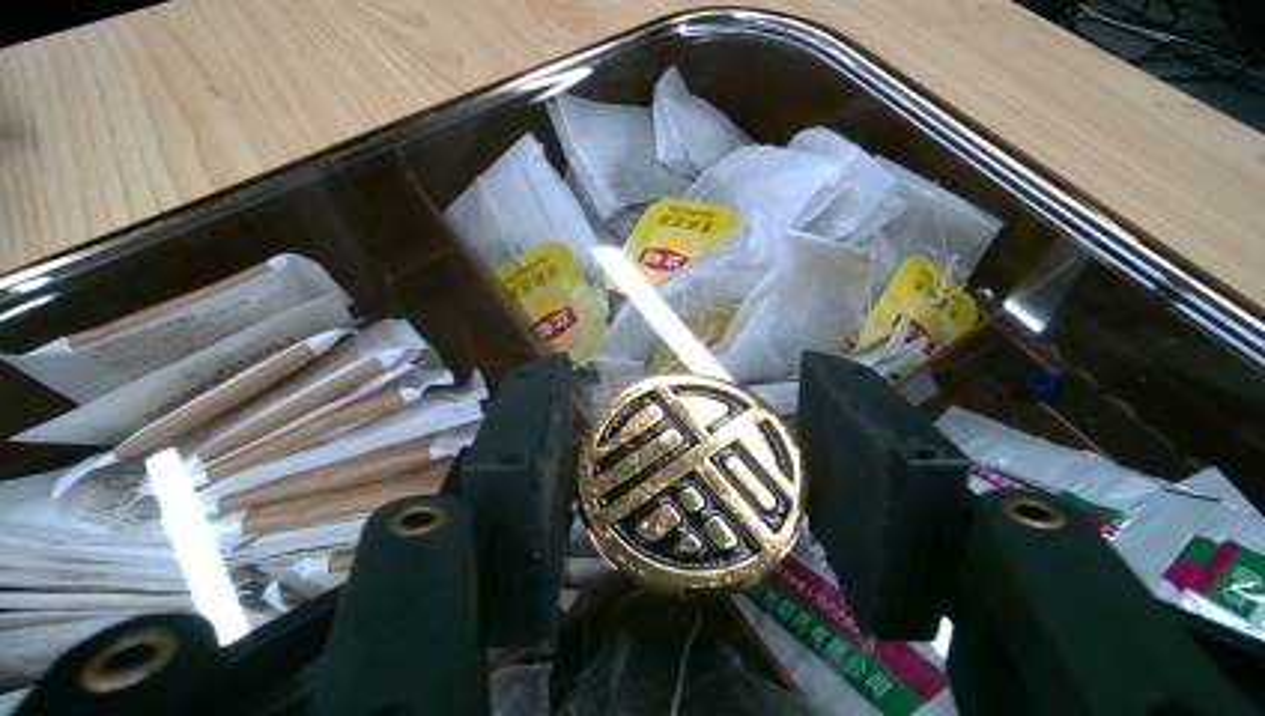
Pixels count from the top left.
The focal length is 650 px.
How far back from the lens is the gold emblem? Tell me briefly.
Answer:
Maybe 86 mm.
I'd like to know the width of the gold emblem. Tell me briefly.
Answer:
Looks like 30 mm.
